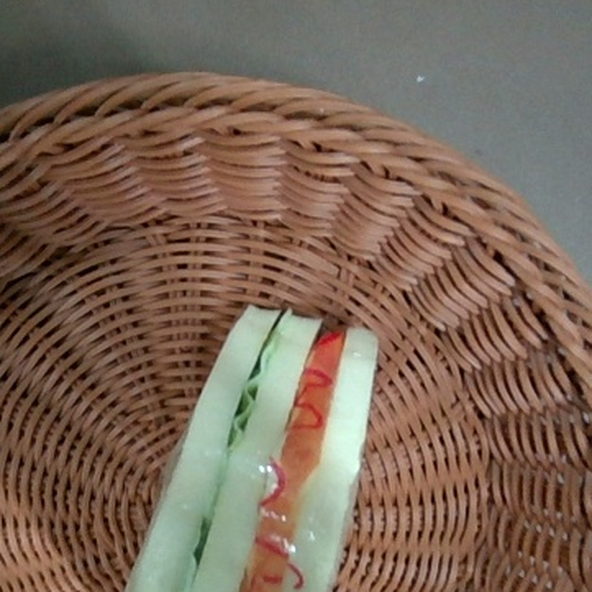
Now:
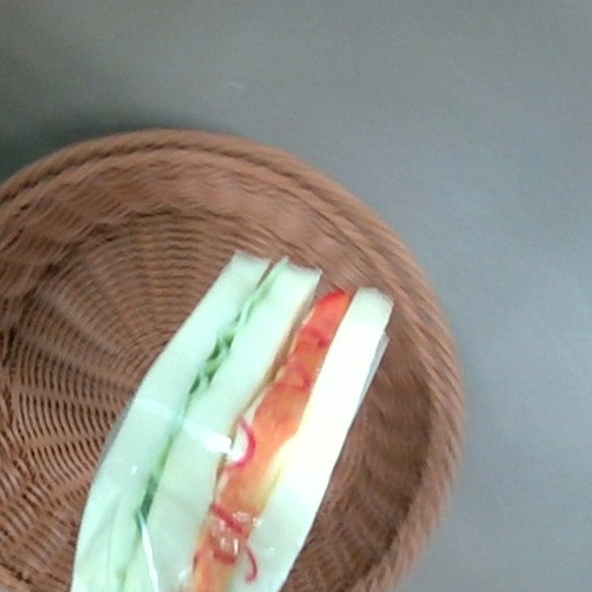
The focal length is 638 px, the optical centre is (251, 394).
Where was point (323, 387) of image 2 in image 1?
moved
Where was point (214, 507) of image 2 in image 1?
moved
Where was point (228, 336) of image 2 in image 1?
moved
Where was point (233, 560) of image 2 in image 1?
moved
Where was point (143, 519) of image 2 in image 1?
moved
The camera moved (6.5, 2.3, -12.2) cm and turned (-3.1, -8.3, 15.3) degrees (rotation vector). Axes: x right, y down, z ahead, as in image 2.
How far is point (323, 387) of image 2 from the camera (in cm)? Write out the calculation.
Match in image 1: it moved, so can't triangulate
Depth by eye ≈ 15.0 cm
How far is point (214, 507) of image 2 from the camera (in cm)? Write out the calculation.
Match in image 1: it moved, so can't triangulate
Depth by eye ≈ 13.6 cm
